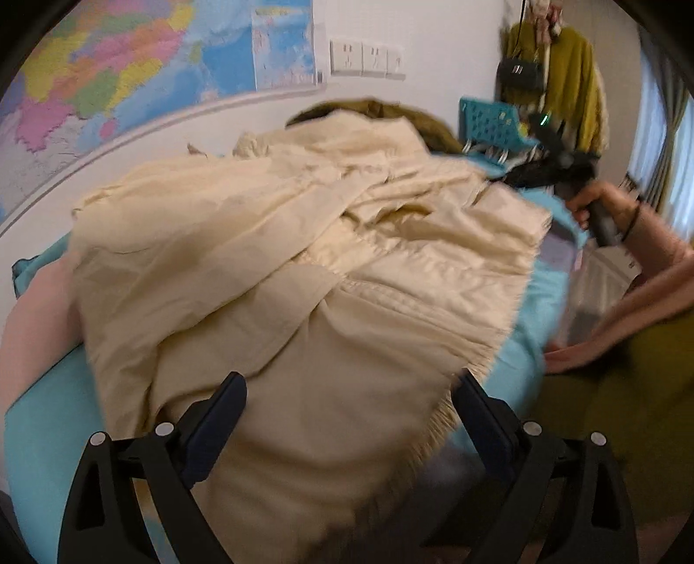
How far does the spot at pixel (195, 474) lie from the point of view of this shot in millimetres?
around 56 millimetres

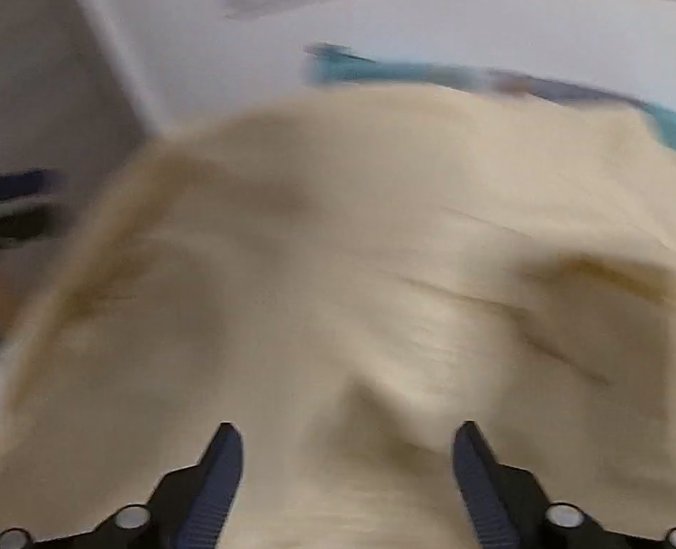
How far does the spot at pixel (173, 107) lie from the point of view of this shot in millimetres?
around 1042 millimetres

